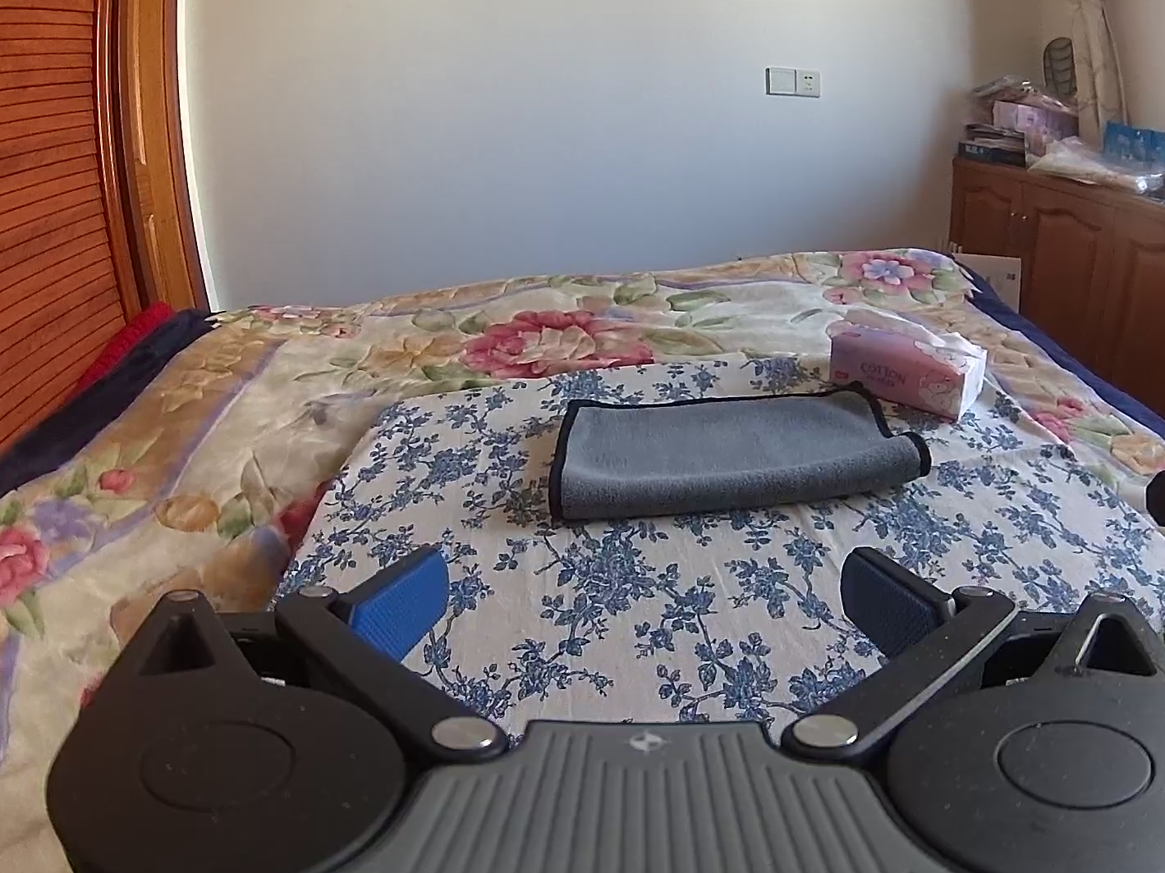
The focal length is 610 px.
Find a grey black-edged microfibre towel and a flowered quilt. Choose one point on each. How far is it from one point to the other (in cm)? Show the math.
Grey black-edged microfibre towel: pixel (699, 456), depth: about 49.7 cm
Flowered quilt: pixel (202, 489), depth: about 49.1 cm
Difference across the image: about 49.1 cm
Depth difference = 49.7 - 49.1 = 0.6 cm
Total distance = sqrt(difference across the image^2 + depth difference^2) = sqrt(49.1^2 + 0.6^2) = 49.1 cm
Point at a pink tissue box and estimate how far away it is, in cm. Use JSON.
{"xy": [896, 367], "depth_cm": 57.8}
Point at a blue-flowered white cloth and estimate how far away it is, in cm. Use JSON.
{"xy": [699, 615], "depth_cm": 34.4}
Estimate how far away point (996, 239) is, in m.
1.59
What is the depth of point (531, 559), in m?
0.40
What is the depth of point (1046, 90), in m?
1.43
